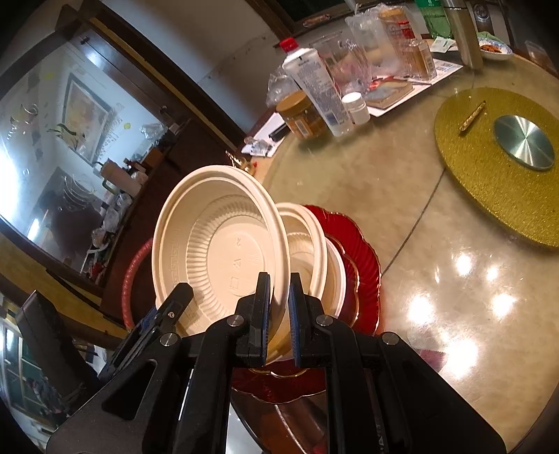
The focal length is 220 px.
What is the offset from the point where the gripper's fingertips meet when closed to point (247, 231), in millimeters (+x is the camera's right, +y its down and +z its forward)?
(-25, -34, 46)

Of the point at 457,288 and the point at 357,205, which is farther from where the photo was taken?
the point at 357,205

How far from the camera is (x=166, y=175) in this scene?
3.479 feet

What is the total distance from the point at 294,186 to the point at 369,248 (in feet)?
0.79

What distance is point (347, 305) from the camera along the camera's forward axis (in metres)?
0.16

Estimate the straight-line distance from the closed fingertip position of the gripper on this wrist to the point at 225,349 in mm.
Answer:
68

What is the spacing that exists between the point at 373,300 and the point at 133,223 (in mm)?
1066

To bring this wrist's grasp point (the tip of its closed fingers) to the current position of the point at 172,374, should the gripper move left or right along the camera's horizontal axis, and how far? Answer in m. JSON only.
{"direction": "left", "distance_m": 0.036}

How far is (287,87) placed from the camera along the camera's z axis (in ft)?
1.84

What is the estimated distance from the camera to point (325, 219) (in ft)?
0.67

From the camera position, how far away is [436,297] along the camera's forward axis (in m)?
0.17

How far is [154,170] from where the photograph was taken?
3.289 ft

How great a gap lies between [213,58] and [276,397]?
73.42 inches

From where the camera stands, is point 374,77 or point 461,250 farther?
point 374,77

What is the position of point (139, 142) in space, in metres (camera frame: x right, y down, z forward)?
(-0.825, -0.514, 1.026)

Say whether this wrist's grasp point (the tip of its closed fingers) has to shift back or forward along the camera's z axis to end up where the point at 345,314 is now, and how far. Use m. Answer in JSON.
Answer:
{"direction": "forward", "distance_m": 0.027}

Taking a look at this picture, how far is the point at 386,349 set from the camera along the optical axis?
2.42 inches

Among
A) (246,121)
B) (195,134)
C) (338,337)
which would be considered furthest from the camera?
(246,121)

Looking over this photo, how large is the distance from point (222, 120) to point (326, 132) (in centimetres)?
136.5

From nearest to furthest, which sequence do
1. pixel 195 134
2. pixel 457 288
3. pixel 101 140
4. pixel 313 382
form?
pixel 313 382, pixel 457 288, pixel 101 140, pixel 195 134

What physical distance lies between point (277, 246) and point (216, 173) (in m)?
0.08

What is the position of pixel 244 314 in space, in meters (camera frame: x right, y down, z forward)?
(-0.014, 0.038, 0.089)

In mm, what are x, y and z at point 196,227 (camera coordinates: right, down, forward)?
(-74, -1, 191)

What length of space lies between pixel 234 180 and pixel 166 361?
0.12 m

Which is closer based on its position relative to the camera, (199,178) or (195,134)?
(199,178)

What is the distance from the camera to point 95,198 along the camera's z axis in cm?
83.7

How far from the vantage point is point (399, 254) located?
21.6 centimetres
